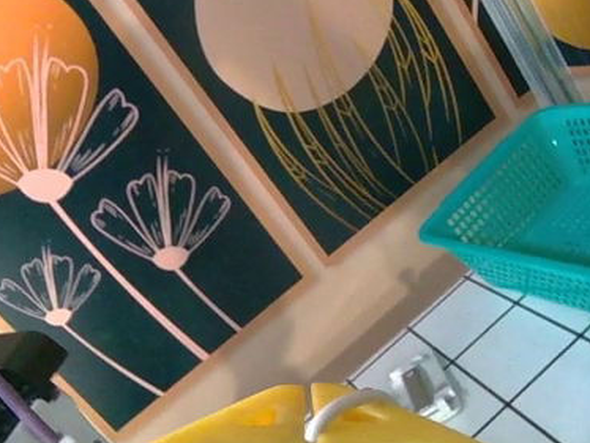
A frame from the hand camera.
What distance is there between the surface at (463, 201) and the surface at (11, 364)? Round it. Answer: 0.57 m
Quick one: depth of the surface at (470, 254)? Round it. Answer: 0.67 m
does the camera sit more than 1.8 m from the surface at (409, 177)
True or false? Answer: false
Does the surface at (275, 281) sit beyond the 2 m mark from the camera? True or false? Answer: false
